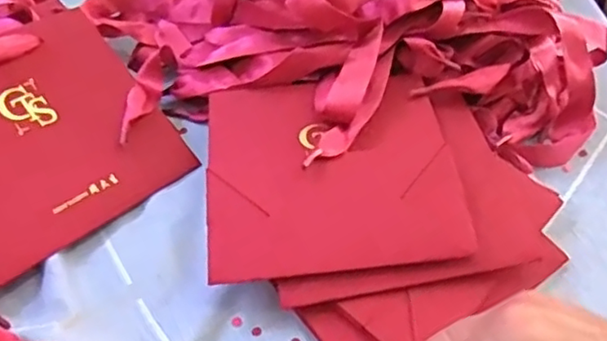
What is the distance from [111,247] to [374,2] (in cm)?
22.5

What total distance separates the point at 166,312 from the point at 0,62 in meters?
0.192

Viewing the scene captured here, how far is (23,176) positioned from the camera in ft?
1.191

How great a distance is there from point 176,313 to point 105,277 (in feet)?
0.164

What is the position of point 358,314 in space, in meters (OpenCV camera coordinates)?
(0.028, 0.073, 0.310)

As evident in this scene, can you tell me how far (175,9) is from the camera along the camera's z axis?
17.94 inches

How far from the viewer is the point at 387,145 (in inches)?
14.05

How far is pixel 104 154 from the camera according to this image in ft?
1.258

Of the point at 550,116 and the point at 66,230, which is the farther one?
the point at 550,116

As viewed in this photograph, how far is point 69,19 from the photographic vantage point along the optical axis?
41.6cm

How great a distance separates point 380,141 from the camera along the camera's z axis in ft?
1.179

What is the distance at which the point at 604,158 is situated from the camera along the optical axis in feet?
1.310

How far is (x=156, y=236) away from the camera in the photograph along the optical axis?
364 millimetres

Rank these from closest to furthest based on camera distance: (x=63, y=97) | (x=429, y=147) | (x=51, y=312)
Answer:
(x=51, y=312)
(x=429, y=147)
(x=63, y=97)

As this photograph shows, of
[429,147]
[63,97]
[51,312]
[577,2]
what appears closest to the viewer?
[51,312]

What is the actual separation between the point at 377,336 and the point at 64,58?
0.265 metres

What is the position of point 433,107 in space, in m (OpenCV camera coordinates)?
(0.082, -0.040, 0.386)

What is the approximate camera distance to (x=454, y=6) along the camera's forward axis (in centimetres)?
40.0

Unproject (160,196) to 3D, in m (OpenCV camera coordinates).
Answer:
(-0.089, 0.016, 0.382)

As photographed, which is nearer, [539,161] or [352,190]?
[352,190]

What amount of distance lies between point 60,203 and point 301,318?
0.522ft

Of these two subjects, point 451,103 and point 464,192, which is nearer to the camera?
point 464,192

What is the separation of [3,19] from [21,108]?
0.088 m
